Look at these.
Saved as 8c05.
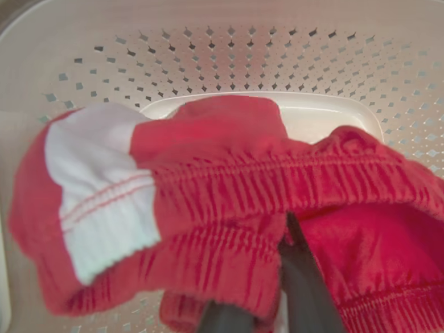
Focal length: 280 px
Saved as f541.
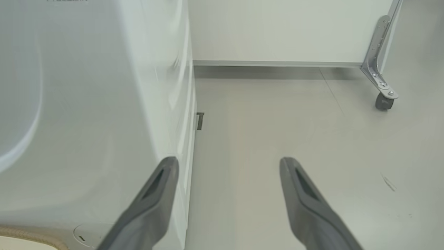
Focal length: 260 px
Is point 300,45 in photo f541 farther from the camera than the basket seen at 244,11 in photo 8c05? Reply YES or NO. YES
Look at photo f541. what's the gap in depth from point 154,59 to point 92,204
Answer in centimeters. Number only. 6
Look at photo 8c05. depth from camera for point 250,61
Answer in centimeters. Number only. 19
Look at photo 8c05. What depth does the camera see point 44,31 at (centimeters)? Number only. 14
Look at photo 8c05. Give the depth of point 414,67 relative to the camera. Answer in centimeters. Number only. 15
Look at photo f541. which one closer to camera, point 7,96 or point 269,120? point 7,96
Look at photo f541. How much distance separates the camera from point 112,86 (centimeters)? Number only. 21
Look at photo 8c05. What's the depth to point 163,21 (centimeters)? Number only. 15
